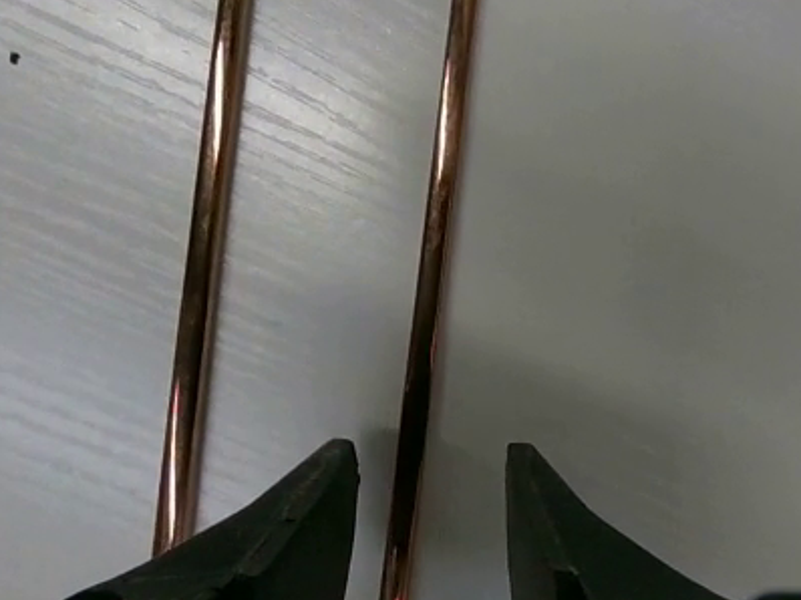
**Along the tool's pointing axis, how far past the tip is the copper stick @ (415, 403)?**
0.5in

